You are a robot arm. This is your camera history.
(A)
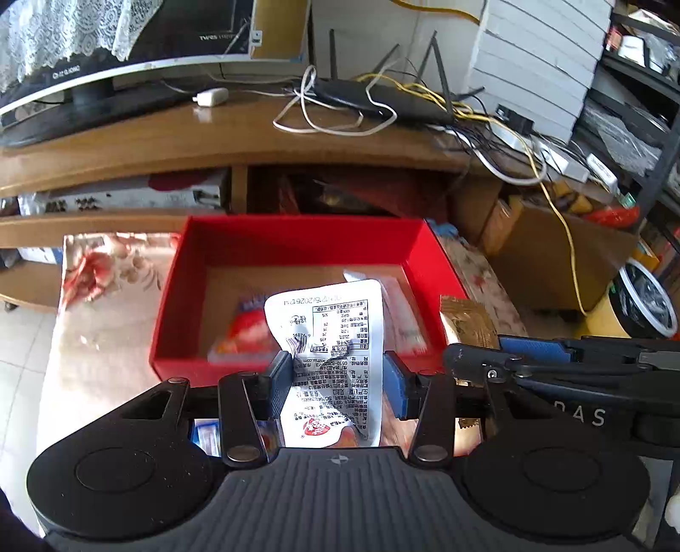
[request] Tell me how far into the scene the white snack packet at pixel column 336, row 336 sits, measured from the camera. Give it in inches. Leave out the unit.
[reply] 5.8
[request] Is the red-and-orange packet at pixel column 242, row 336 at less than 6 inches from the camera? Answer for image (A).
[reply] No.
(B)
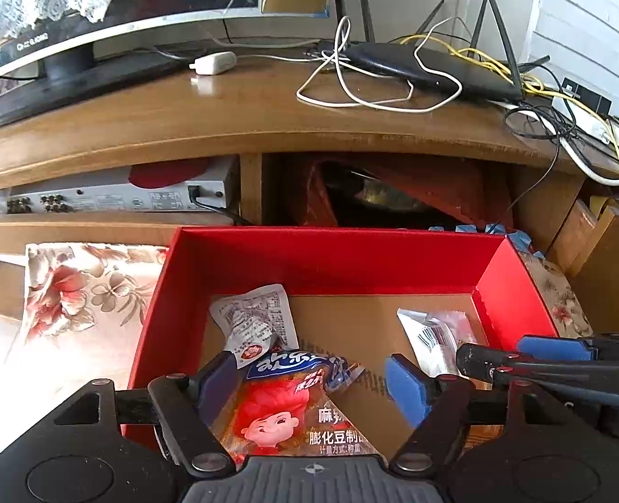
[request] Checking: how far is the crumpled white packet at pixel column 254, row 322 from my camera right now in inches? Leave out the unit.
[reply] 9.6
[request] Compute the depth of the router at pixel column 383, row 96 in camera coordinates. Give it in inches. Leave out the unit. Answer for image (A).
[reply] 18.5
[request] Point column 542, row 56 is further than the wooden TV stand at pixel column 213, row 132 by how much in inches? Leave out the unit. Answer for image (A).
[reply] 6.4
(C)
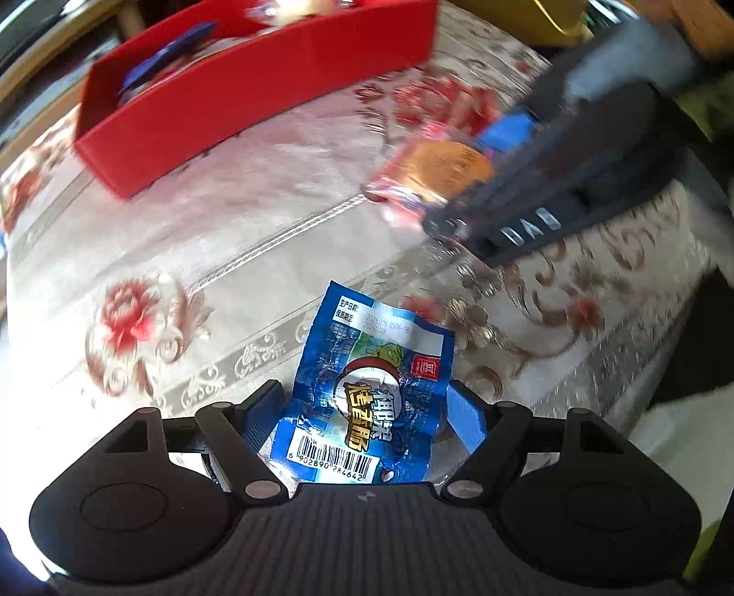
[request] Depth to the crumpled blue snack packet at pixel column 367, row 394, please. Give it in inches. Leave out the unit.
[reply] 5.5
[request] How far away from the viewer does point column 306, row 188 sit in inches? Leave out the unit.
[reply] 7.7
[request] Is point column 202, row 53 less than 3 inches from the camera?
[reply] No.
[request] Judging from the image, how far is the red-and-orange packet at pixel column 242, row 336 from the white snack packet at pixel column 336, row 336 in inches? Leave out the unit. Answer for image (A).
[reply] 4.3
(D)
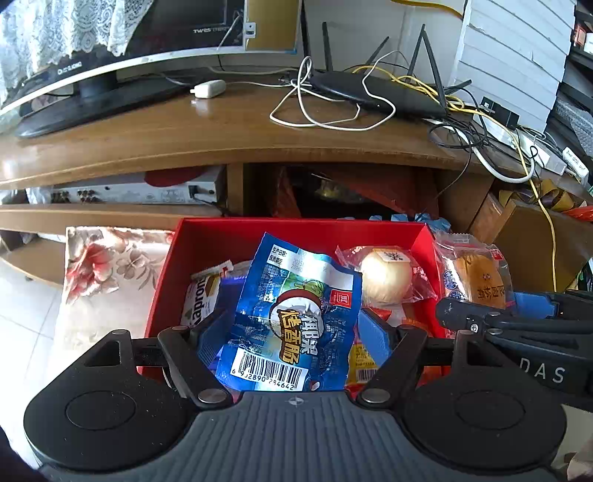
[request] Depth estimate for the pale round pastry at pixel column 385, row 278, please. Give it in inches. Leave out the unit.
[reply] 10.4
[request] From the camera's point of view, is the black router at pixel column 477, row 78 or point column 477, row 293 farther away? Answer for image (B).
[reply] black router at pixel column 477, row 78
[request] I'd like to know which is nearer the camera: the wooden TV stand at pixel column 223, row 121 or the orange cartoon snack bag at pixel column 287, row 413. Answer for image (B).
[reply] orange cartoon snack bag
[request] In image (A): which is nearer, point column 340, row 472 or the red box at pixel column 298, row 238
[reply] point column 340, row 472
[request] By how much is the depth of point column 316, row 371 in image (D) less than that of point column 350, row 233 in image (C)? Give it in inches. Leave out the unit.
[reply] 2.2
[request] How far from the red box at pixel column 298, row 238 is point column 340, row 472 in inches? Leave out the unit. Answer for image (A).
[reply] 12.7
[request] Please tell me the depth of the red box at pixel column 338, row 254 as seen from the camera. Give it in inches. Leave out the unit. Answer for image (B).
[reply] 10.9
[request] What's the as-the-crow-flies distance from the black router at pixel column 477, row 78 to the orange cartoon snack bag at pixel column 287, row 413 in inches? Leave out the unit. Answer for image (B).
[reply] 17.0
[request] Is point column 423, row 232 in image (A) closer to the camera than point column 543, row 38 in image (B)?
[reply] Yes.
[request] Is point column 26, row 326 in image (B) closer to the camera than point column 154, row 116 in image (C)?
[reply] No.
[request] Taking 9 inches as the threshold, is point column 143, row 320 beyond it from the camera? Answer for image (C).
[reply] No.
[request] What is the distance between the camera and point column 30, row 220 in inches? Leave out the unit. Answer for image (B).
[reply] 11.7
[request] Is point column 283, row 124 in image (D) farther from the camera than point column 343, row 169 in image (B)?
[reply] No.
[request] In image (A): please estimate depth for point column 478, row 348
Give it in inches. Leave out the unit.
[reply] 5.7
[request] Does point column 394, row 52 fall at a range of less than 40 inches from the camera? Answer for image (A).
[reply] Yes.
